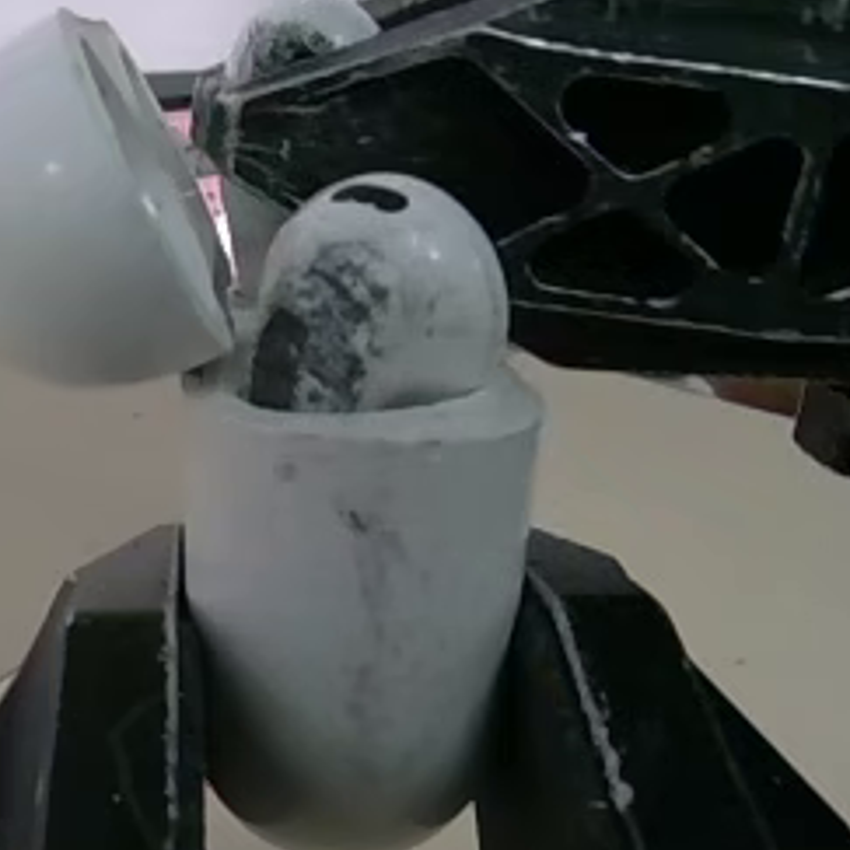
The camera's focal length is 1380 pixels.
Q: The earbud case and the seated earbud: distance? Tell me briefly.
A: About 1.9 cm, straight-line.
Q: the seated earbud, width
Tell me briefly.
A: That'd be about 1.3 cm.
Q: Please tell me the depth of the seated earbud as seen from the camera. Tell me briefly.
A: 7.1 cm from the camera.
